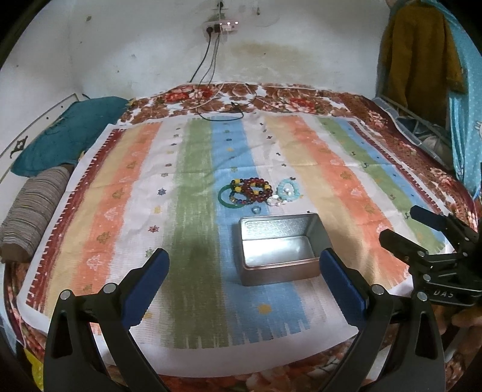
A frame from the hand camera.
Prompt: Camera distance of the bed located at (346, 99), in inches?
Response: 37.2 in

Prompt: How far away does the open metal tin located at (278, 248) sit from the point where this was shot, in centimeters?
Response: 32.9 cm

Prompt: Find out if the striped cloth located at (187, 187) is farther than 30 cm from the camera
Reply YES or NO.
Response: YES

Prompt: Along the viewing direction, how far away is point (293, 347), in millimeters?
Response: 194 mm

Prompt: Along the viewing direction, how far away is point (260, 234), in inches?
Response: 13.1 in

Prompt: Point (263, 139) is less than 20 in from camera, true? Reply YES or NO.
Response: NO

